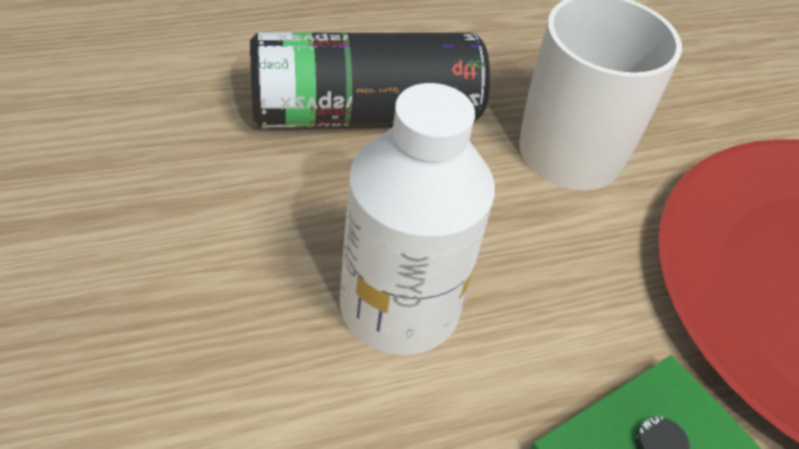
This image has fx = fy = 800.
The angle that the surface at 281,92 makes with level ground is 65 deg.
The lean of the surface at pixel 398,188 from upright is 34 deg.
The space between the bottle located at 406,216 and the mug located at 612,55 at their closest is 9.2cm.
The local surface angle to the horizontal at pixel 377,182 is 56 deg.
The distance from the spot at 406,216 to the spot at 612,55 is 21.7cm.
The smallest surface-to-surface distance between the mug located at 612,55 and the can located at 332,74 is 2.2cm.
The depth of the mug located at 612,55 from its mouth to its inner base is 8.4cm.
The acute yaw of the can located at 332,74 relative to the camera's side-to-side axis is 8 deg.
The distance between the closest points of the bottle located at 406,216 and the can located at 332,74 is 8.3cm.
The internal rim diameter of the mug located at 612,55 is 6.5cm.
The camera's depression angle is 49 deg.
